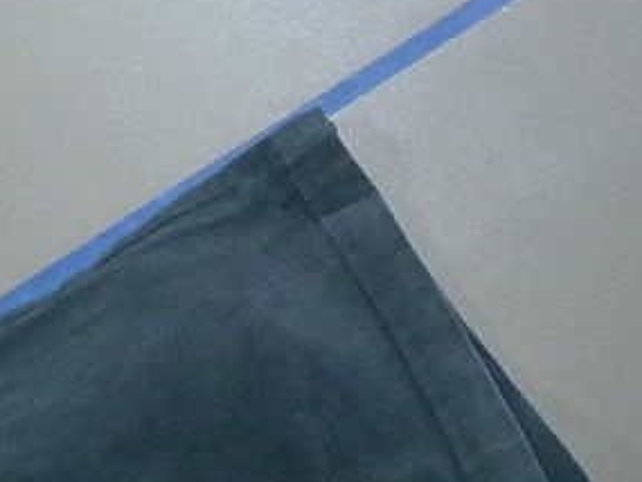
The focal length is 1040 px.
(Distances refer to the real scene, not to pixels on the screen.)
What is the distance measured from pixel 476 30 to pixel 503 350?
0.129m

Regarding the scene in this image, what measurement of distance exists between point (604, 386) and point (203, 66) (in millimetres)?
197

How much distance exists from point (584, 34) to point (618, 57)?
0.016 m

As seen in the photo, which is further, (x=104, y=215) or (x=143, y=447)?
(x=104, y=215)

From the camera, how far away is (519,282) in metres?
0.354

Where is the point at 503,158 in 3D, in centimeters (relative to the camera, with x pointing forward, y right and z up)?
(37.5, 6.5, 2.9)

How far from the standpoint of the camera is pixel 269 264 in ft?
1.208

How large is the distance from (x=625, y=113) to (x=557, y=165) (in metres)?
0.031

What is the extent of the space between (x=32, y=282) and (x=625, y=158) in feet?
0.714

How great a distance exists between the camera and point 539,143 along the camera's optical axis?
14.79 inches

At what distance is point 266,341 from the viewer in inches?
14.04

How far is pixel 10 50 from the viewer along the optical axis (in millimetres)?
433

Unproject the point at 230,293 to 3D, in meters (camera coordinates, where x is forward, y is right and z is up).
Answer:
(0.365, -0.032, -0.019)

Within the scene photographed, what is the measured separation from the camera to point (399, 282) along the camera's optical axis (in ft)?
1.170

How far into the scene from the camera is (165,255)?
371 millimetres

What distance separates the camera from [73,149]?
0.407 meters

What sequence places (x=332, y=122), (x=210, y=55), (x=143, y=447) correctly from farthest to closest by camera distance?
(x=210, y=55)
(x=332, y=122)
(x=143, y=447)

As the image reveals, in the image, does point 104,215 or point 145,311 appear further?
point 104,215

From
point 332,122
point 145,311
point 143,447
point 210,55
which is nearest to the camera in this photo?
point 143,447

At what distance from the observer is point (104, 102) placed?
1.358 feet

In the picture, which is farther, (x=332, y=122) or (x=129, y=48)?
(x=129, y=48)

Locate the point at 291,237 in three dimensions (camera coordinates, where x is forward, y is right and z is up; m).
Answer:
(0.371, -0.010, 0.001)

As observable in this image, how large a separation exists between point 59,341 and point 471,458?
14.4 cm
